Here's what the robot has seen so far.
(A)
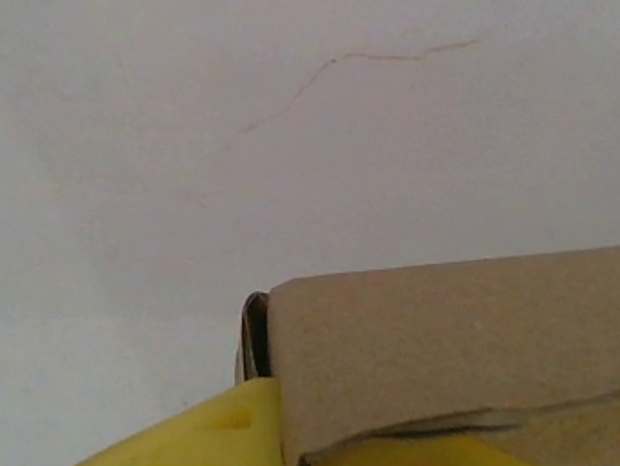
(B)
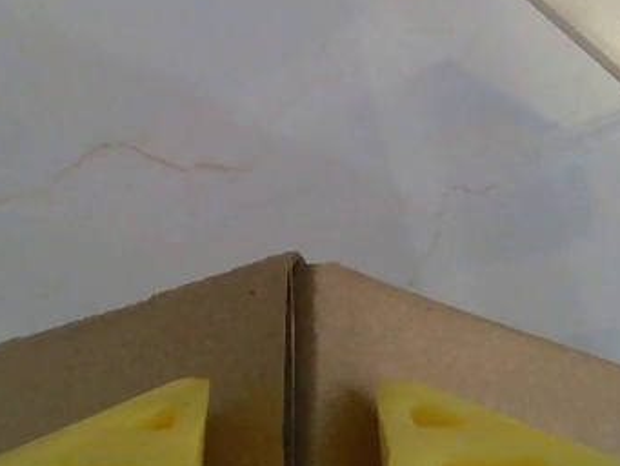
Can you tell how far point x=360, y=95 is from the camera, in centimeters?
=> roughly 40.1 centimeters
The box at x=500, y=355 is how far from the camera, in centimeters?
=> roughly 12.3 centimeters
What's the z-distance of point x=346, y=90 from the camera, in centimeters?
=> roughly 39.2 centimeters
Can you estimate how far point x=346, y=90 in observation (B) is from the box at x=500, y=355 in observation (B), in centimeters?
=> roughly 28.7 centimeters
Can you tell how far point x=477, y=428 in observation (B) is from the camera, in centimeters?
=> roughly 8.0 centimeters
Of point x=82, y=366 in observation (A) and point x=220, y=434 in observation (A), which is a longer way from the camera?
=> point x=82, y=366 in observation (A)
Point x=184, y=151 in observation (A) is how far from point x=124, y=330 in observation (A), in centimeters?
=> roughly 7.4 centimeters
